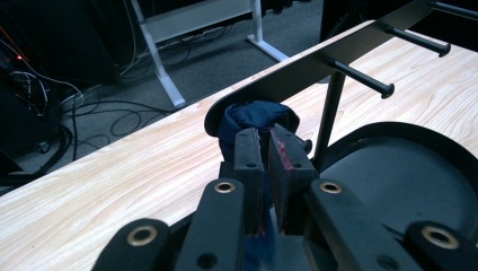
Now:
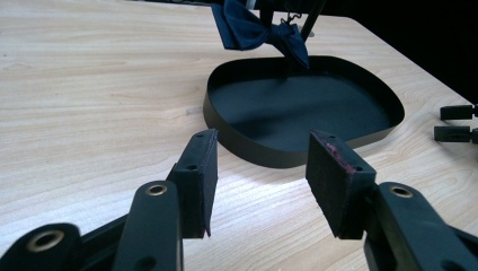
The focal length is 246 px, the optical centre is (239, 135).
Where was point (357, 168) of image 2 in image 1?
on the gripper
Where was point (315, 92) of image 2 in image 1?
[358, 182]
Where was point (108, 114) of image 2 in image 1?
out of view
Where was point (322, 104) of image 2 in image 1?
[373, 202]
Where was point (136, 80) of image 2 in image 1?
hidden
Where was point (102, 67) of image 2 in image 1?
hidden
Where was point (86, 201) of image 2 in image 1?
out of view
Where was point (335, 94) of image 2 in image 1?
[385, 173]
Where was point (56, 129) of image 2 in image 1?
out of view
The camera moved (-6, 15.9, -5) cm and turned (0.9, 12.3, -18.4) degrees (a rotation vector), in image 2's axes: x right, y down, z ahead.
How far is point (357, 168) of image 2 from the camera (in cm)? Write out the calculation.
In image 1: it moves with the camera, so can't triangulate
Estimated depth ≈ 7.3 cm
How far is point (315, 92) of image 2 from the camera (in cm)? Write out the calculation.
In image 1: (358, 182)
Lens distortion: small
Without the rotation = (358, 182) rotated by (-0.9, -12.3, 18.4) degrees = (280, 208)
Shift in y = 208 - 92 = 116 px
Pixels from centre = 208 - 135 = 73 px
Depth = (focal length * move down - pixels from centre * move ahead) / shift = (246 * 15.9 - 73 * (-5)) / 116 = (3911.4 - (-365)) / 116 = 4276.4 / 116 = 36.9 cm
